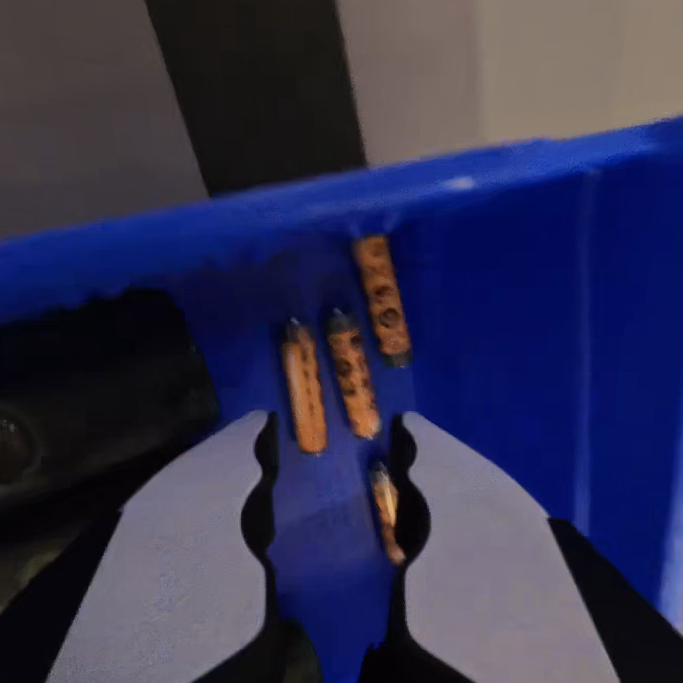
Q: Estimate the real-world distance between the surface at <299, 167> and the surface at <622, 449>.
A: roughly 11.5 cm
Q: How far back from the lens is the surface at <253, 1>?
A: About 15.8 cm.
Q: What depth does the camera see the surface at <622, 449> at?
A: 11.7 cm from the camera.
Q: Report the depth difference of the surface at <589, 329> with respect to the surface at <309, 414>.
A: Roughly -5.3 cm.
